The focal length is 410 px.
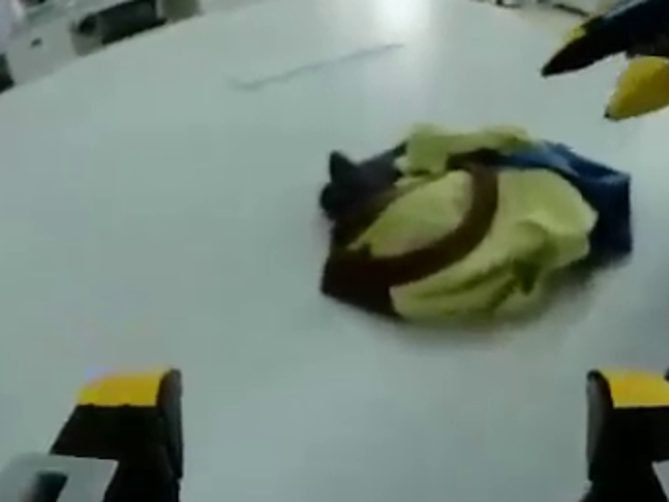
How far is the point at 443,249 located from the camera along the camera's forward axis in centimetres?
23.8

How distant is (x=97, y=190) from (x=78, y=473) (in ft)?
0.972

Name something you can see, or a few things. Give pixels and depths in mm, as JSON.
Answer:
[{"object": "white table", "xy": [33, 249], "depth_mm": 328}]

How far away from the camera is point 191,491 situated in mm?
184

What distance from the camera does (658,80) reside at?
161mm

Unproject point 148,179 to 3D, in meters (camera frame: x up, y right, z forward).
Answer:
(0.069, -0.194, 0.391)

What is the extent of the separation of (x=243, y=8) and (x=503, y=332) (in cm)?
105.3

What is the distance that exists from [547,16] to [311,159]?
4.787 m

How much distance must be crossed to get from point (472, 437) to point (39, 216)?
17.66 inches

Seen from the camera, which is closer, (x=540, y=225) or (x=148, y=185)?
(x=540, y=225)

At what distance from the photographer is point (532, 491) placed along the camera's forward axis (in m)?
0.166

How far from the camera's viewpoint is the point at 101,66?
0.733 meters

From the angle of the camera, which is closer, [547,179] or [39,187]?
[547,179]

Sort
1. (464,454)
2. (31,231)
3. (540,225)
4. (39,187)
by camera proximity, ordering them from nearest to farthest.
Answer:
(464,454)
(540,225)
(31,231)
(39,187)

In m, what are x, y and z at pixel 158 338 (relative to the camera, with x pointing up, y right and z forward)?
(-0.061, -0.119, 0.256)

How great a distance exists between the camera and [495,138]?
305mm

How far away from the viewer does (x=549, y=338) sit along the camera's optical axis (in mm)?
229

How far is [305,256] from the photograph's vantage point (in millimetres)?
300
